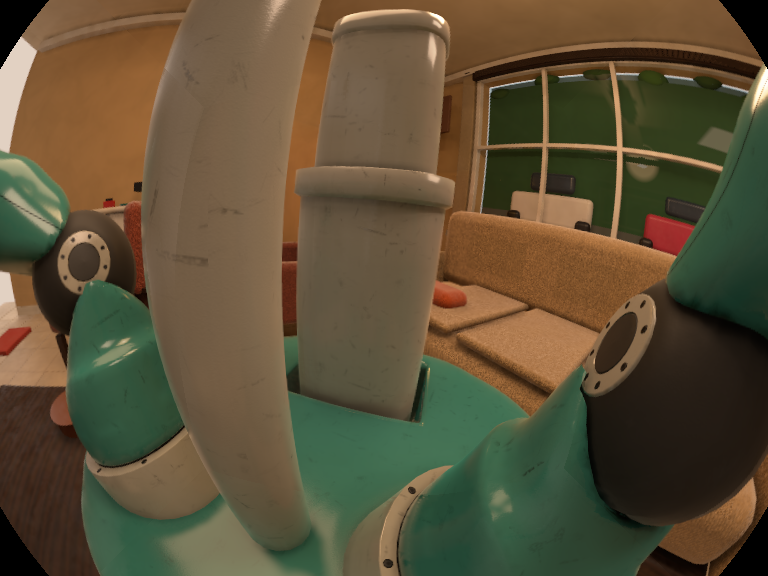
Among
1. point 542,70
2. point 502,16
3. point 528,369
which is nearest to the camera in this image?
point 528,369

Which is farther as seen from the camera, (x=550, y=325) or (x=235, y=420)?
(x=550, y=325)

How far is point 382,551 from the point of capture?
9.1cm

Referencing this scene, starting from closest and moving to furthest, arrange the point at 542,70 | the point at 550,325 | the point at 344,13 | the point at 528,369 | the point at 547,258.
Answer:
the point at 528,369
the point at 550,325
the point at 547,258
the point at 344,13
the point at 542,70

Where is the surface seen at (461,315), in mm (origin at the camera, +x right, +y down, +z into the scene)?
(313, 111, 1043)

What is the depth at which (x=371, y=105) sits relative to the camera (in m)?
0.211

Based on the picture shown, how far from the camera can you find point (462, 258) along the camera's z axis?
1648mm

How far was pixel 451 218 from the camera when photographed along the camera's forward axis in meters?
1.708

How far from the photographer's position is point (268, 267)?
0.075m

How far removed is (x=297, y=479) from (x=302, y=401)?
0.178 m

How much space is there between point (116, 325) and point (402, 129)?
0.284 meters

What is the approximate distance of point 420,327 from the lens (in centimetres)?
27.0

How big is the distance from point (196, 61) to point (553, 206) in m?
2.701

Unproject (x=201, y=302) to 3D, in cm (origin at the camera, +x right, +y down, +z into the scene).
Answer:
(-4.9, 0.4, 6.0)

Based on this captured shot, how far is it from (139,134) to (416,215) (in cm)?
281.3

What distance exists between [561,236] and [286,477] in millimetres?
1397

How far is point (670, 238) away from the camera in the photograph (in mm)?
1177

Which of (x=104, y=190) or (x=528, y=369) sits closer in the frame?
(x=528, y=369)

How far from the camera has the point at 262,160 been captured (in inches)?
2.45

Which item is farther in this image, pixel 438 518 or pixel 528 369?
pixel 528 369

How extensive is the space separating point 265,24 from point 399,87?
20.1 centimetres

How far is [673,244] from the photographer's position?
3.803ft

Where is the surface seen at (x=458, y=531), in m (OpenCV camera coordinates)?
(0.030, 0.098, 0.072)
